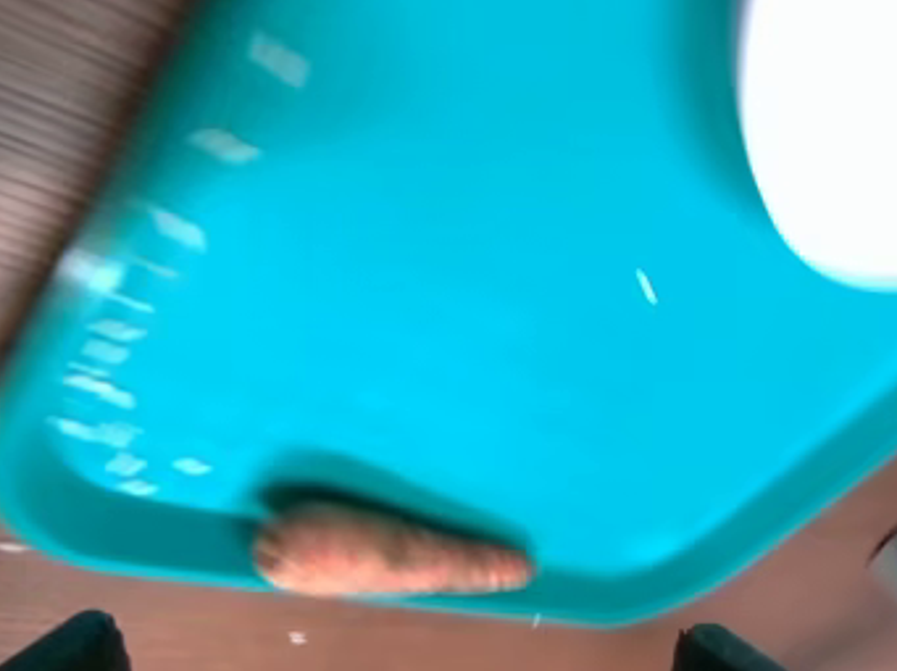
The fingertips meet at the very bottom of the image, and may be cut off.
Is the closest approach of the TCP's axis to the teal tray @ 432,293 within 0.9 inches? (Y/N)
Y.
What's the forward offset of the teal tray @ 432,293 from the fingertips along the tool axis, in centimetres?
12.4
